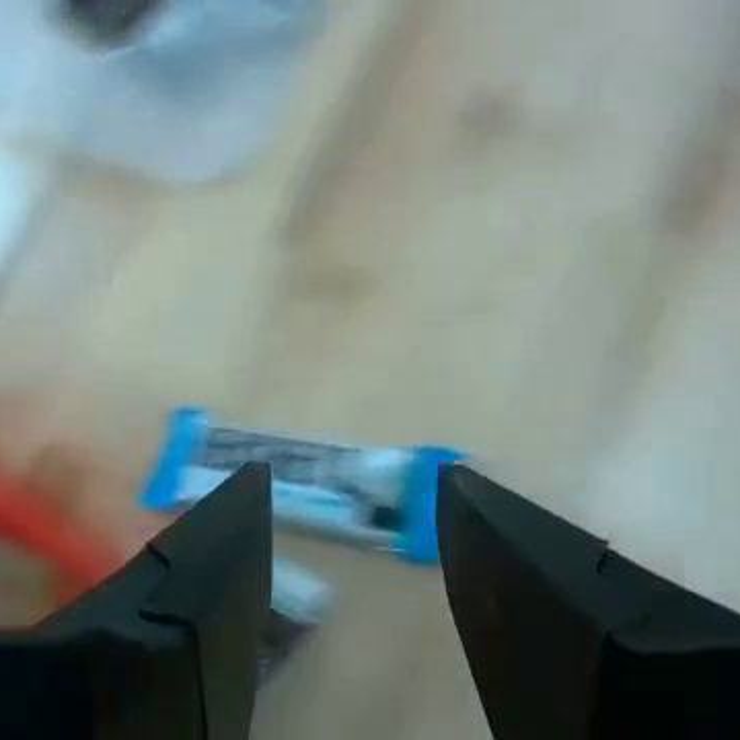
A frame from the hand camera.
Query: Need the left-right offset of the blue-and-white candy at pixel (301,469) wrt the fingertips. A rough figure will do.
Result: 9 mm to the left.
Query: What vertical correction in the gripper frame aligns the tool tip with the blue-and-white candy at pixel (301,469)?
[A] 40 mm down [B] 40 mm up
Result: [A] 40 mm down
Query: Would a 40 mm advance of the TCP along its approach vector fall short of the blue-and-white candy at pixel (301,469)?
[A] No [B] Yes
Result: [B] Yes
